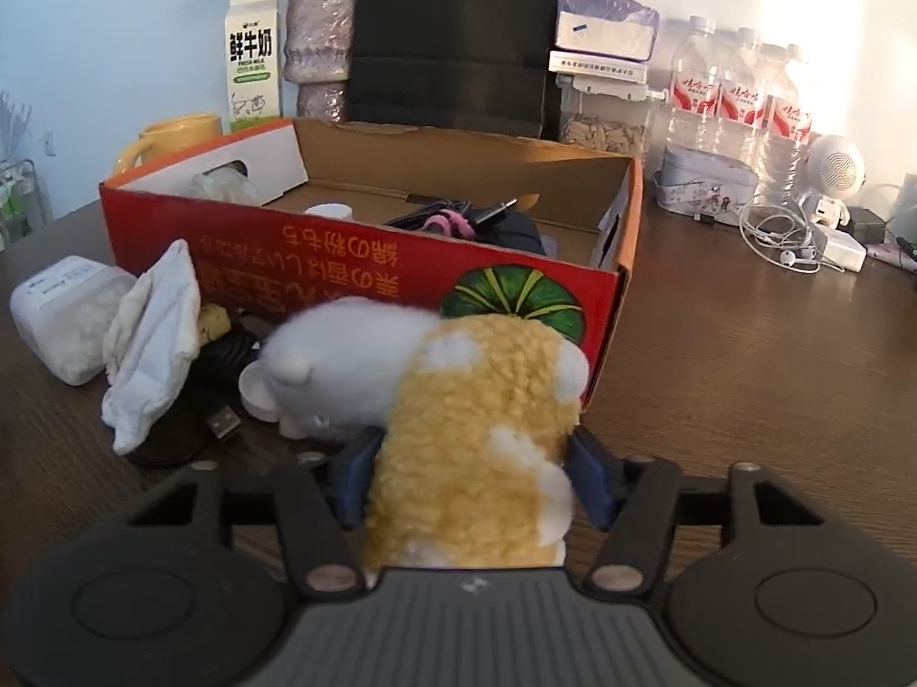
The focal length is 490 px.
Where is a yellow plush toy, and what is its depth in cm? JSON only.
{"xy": [469, 479], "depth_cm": 10.3}
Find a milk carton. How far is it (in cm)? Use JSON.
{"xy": [251, 22], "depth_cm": 49.9}
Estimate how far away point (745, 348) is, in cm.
26.8
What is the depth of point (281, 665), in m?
0.04
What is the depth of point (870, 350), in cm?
27.8
